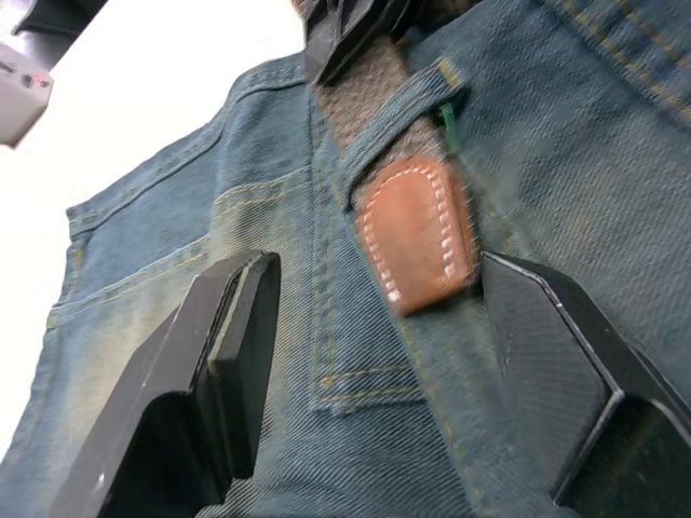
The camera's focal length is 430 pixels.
Q: From the camera's point of view, is the spot at (388, 354) or the spot at (271, 288) farther away?
A: spot at (388, 354)
Q: The spot at (225, 213) is how far from the camera (cm)? Leave out the unit.
A: 17.8
Q: Is the spot at (357, 395) less than 25 cm out from the lens? Answer yes or no.
A: Yes
Q: Which is further off, the spot at (294, 336) or the spot at (581, 239)?
A: spot at (294, 336)
Q: How far does the spot at (439, 455) lie from the point of view of this shot (cm)? Leave out the unit.
A: 9.8
